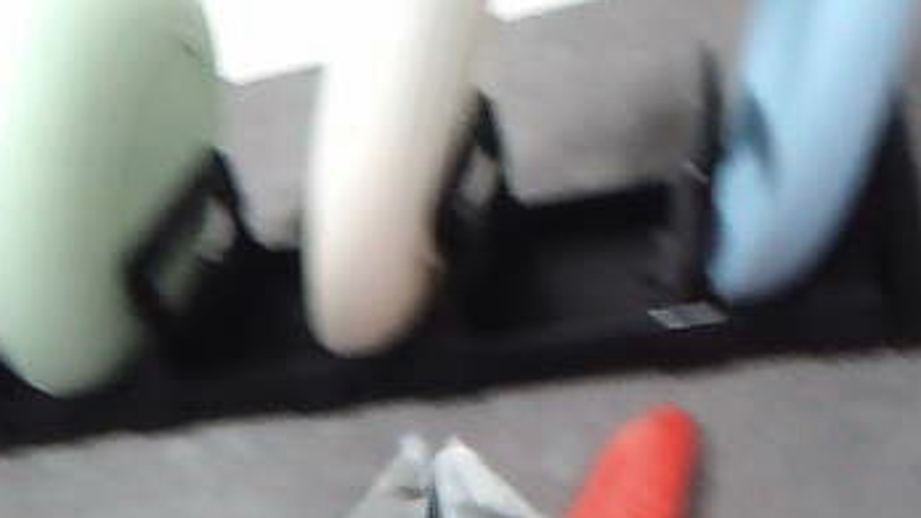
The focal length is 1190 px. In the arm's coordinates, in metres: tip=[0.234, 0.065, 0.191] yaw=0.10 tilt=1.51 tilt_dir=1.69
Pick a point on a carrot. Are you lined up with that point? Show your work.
Carrot: at (640, 506)
Spot straight below the gripper: below the picture
Gap right in the picture ≈ 0.023 m
Gap up in the picture ≈ 0.176 m
Picture right, in the arm's axes = (cos(yaw), sin(yaw)) = (cos(0.10), sin(0.10)) = (0.995, 0.100)
Picture up, in the arm's axes = (-sin(yaw), cos(yaw)) = (-0.100, 0.995)
Move = gap right × picture right + gap up × picture up = 0.023 × (0.995, 0.100) + 0.176 × (-0.100, 0.995) = (0.005, 0.177) m
Goal = tip + move = (0.234, 0.065) + (0.005, 0.177) = (0.239, 0.242) m
Length of the move = √(0.005² + 0.177²) = 0.177 m
Lined up (within 0.02 m)? 0.177 ≥ 0.02, so no
